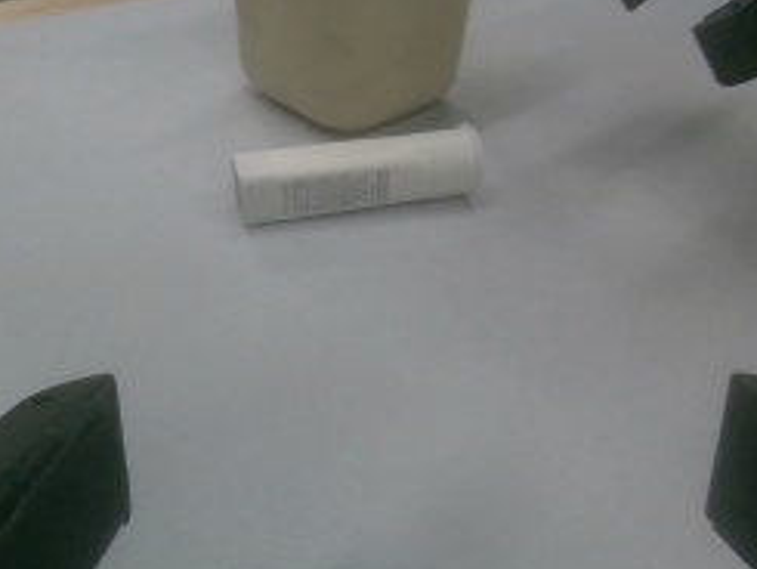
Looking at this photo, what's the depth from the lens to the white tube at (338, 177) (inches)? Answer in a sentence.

The white tube at (338, 177) appears at a camera distance of 9.1 in.

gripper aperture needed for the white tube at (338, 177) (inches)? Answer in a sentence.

The width of the white tube at (338, 177) is 0.9 in.

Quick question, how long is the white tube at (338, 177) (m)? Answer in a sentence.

End to end, the white tube at (338, 177) spans about 0.089 m.

